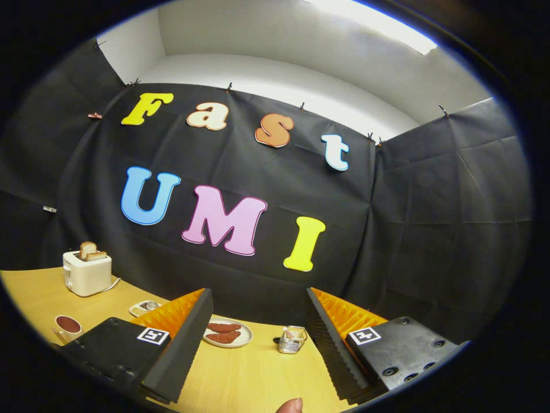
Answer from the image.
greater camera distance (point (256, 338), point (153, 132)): point (153, 132)
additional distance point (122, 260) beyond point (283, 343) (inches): 8
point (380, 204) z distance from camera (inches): 37
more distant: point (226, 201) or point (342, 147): point (342, 147)
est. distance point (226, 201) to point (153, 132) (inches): 25
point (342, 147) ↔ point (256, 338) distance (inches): 47
